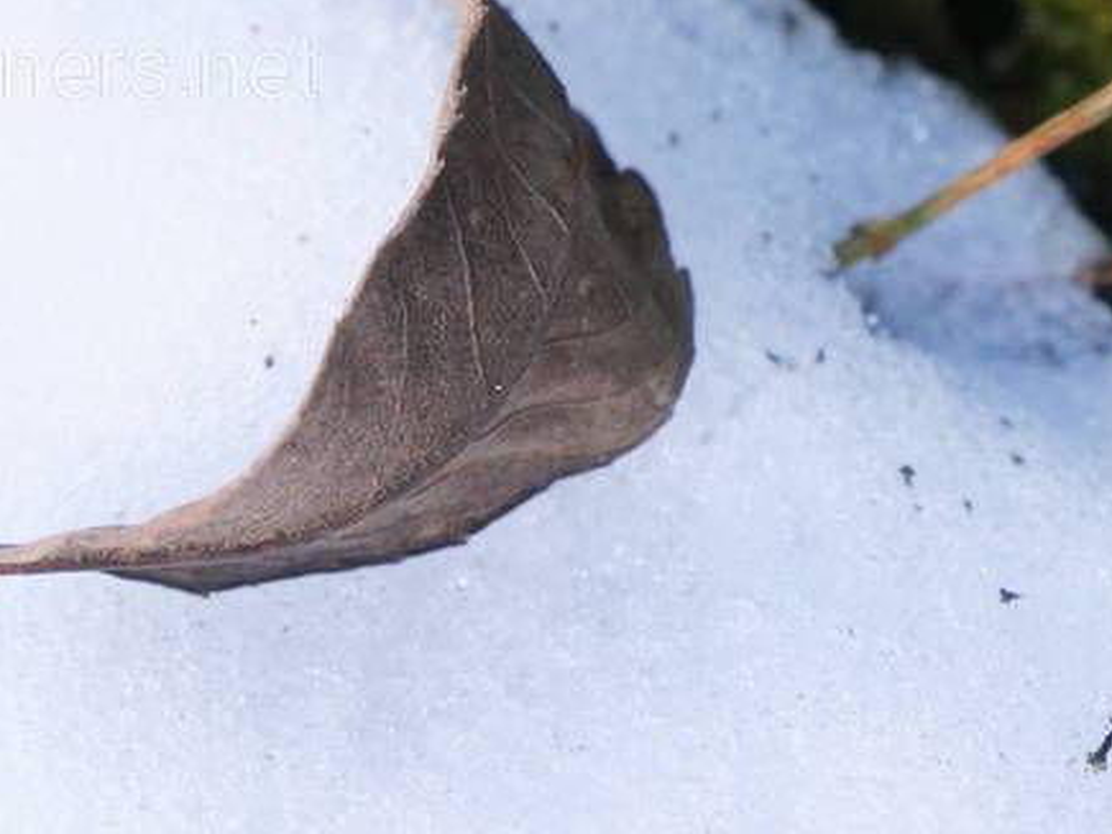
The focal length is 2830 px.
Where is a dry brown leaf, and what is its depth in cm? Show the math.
Pixel: (440, 305)
Edges: (295, 574), (540, 60)
Size in the image = √((540 − 295)² + (574 − 60)²) = 569 px
True size ≈ 3.1 cm
Distance = focal length × true size ÷ size in the image = 2830 × 3.1 ÷ 569 = 15.4 cm
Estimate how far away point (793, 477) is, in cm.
16.5
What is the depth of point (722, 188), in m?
0.177
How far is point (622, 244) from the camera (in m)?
0.164
